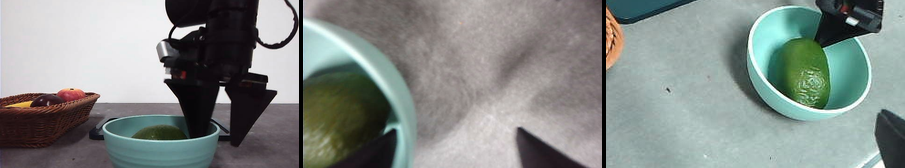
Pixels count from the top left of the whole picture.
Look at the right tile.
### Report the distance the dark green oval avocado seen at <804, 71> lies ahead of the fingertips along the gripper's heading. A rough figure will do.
0.24 m

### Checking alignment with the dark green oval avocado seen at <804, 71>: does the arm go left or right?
right

